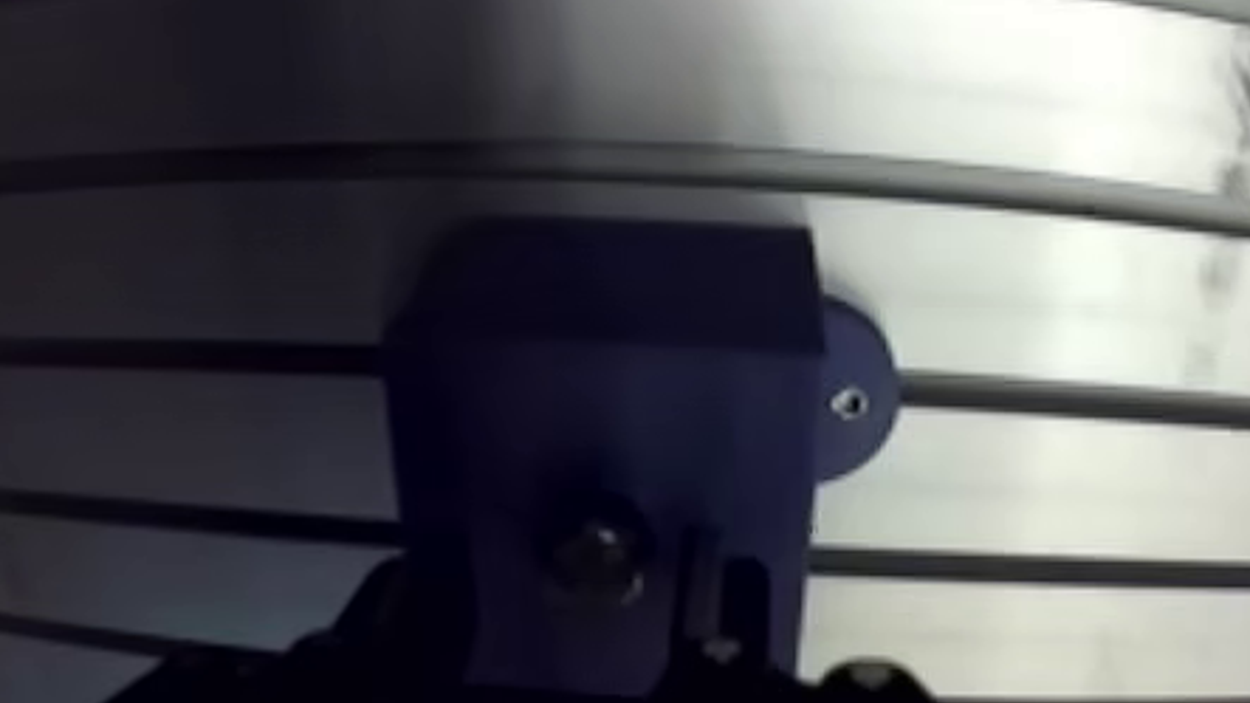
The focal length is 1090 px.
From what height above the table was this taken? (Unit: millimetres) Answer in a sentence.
It's 228 mm up.
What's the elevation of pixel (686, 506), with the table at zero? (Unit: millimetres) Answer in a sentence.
Its height is 74 mm.
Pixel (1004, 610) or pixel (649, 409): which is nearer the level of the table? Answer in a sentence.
It's pixel (1004, 610).
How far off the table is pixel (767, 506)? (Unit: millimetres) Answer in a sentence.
Its height is 74 mm.
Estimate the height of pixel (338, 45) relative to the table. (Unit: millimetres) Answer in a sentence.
It's 0 mm up.
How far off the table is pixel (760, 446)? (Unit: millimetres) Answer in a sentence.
It's 73 mm up.
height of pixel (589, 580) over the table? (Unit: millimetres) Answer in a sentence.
It's 81 mm up.
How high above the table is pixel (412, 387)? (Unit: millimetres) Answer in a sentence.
Its height is 73 mm.
